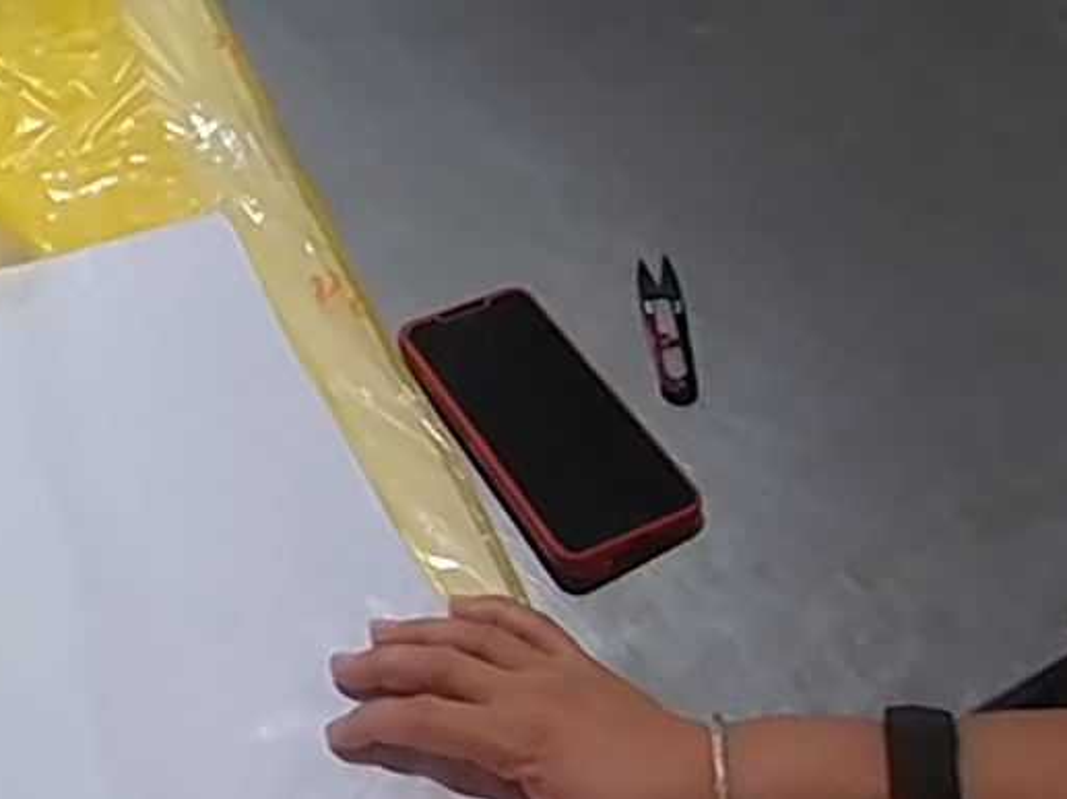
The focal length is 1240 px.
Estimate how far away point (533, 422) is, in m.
0.615
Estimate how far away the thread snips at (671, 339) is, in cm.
67.4
